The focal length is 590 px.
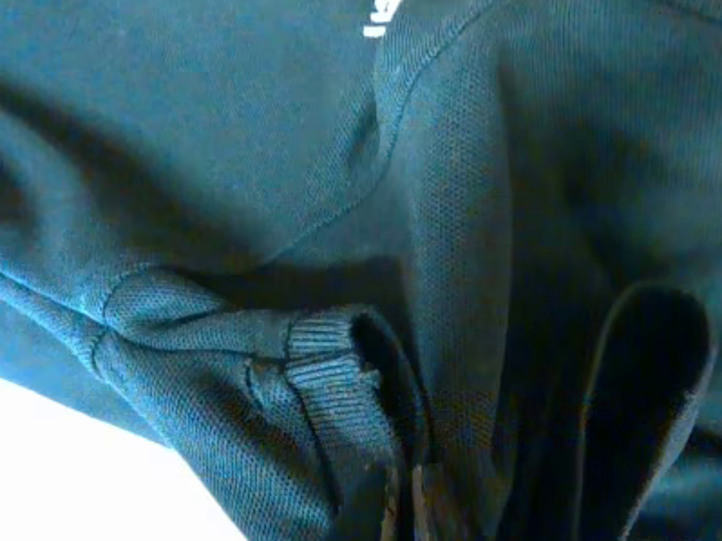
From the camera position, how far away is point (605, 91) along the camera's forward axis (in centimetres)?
13.3

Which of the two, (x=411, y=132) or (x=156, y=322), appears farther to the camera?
(x=156, y=322)

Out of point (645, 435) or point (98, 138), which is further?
point (98, 138)

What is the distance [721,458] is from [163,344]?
16.1 centimetres

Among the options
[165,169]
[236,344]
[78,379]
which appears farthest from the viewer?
[78,379]

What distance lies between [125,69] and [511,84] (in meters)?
0.126

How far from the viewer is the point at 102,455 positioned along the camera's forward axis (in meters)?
0.319

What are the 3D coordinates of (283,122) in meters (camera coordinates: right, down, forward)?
(-0.023, -0.044, 0.177)

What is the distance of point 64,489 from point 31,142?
233 mm

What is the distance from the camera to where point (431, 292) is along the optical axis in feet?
0.435

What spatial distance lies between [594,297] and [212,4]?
0.448ft

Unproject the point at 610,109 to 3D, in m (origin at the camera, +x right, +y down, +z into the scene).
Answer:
(0.059, -0.038, 0.134)

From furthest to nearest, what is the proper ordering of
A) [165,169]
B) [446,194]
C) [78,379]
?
1. [78,379]
2. [165,169]
3. [446,194]

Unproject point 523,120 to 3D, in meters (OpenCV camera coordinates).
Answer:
(0.039, -0.036, 0.139)

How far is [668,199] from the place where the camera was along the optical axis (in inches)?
5.42

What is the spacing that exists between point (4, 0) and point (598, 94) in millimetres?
192

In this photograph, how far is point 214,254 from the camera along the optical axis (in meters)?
0.194

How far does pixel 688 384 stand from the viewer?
0.446 ft

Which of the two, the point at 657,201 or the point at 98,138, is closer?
the point at 657,201

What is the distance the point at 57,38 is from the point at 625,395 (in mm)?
207

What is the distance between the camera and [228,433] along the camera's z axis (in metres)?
0.160

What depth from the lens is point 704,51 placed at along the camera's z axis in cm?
12.2

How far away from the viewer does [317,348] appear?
157 millimetres
